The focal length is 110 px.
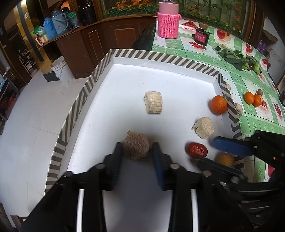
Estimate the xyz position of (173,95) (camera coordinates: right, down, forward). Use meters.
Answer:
(0.058, -0.034, 0.167)

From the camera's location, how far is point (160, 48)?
0.267 meters

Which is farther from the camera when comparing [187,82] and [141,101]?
[187,82]

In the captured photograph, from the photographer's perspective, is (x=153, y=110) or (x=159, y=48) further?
(x=159, y=48)

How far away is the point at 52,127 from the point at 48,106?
16.97 inches

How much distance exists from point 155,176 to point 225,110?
14.3cm

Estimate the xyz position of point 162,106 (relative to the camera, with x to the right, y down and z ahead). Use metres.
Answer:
(0.037, -0.015, 0.157)

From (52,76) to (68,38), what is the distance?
2.979ft

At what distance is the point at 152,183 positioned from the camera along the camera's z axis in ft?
0.351

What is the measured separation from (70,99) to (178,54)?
133.2cm

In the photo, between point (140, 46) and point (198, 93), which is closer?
point (198, 93)

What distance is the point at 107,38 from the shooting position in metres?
1.012

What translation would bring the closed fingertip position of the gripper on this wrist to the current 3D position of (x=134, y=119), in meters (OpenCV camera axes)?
(-0.004, -0.031, 0.015)

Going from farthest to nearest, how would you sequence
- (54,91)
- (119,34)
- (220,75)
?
(54,91) → (119,34) → (220,75)

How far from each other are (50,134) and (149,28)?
4.458 ft

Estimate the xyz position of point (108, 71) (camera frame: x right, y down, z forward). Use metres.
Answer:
(-0.055, -0.086, 0.191)

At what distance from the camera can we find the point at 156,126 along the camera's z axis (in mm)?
141

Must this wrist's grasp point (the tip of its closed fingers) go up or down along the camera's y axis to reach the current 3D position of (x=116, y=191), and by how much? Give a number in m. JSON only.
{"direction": "down", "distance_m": 0.050}

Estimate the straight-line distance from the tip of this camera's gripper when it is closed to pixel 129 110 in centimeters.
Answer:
5.0

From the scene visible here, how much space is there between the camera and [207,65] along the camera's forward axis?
226 millimetres

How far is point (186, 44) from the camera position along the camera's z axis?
29.0cm

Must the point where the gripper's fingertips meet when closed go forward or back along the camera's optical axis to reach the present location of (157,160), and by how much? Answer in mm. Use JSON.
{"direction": "back", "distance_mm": 43}

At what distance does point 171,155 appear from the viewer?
0.402 ft

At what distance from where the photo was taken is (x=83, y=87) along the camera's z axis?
4.98 inches

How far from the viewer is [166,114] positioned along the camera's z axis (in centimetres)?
15.0

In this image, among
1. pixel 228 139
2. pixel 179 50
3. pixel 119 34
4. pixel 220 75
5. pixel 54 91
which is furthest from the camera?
pixel 54 91

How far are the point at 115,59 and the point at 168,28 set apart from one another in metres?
0.250
